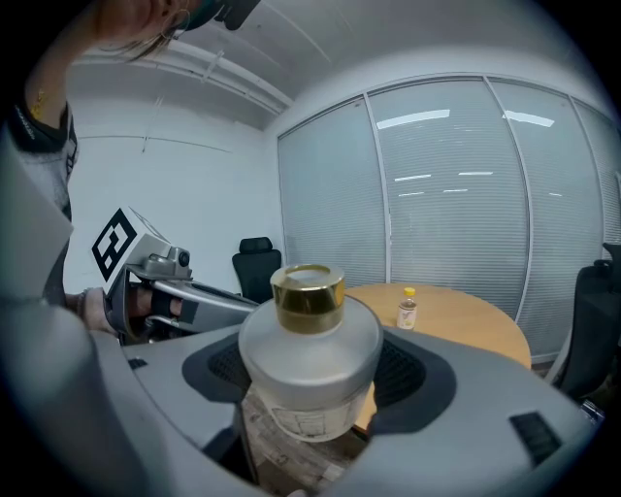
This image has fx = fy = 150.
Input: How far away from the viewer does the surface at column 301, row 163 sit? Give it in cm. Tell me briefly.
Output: The surface at column 301, row 163 is at a depth of 137.9 centimetres.
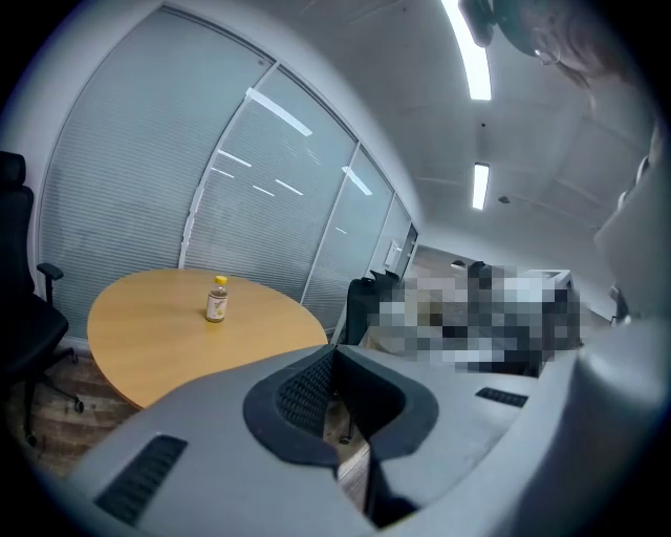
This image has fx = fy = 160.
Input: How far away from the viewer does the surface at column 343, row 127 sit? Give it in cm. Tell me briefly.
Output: The surface at column 343, row 127 is at a depth of 126.3 centimetres.
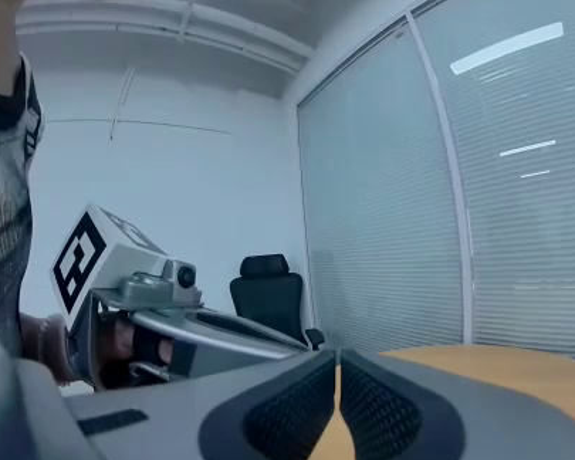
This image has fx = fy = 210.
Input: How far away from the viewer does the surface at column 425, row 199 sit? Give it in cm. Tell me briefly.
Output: The surface at column 425, row 199 is at a depth of 79.5 centimetres.
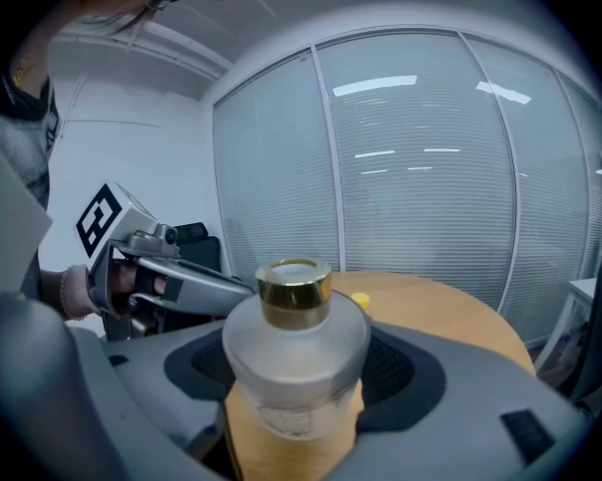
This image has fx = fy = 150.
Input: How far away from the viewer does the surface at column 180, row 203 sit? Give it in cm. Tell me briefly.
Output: The surface at column 180, row 203 is at a depth of 116.3 centimetres.
